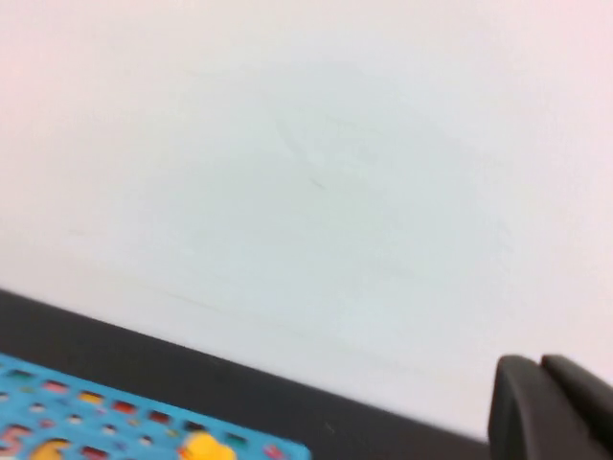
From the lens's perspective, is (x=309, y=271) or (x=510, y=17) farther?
(x=309, y=271)

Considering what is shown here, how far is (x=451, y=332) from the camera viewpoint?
67.7 centimetres

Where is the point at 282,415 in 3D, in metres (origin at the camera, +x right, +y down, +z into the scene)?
(-0.019, 0.206, 0.666)

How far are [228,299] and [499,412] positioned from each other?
1.974ft

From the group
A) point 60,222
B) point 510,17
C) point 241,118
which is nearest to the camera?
point 510,17

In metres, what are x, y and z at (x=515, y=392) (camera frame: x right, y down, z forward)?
(0.036, 0.026, 0.098)

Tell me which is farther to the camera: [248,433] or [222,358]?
[222,358]

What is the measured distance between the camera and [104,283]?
711mm

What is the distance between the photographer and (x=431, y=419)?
2.397ft

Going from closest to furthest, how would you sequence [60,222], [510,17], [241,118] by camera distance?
1. [510,17]
2. [241,118]
3. [60,222]

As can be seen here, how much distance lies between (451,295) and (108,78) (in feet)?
1.45

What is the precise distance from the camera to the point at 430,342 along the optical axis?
686 mm

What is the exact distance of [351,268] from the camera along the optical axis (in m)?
0.66

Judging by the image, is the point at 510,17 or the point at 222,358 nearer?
the point at 510,17

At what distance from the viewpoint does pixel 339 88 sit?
0.58 meters

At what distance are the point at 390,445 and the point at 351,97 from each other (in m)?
0.39

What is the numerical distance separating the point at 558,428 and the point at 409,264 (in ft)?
1.87

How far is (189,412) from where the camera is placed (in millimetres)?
626

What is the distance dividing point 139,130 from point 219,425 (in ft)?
1.08

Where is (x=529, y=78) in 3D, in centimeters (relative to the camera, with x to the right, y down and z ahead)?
(22.0, -15.2, 55.8)

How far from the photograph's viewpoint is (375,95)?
0.58 metres

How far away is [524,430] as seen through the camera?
88 millimetres

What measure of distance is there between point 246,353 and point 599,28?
0.52 metres
